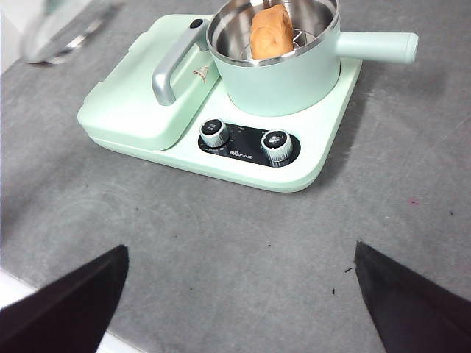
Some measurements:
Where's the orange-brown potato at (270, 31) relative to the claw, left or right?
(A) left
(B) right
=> B
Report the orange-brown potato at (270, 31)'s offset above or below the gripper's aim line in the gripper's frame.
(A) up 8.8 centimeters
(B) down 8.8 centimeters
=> A
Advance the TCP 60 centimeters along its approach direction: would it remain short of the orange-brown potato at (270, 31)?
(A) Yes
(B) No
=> B
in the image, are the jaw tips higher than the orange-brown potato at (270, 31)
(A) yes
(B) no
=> B
